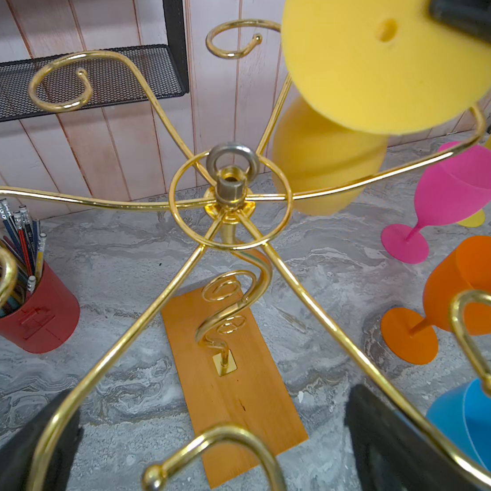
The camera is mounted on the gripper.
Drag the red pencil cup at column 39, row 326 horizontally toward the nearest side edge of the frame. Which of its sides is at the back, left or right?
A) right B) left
A
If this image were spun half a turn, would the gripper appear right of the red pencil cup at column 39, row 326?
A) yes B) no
B
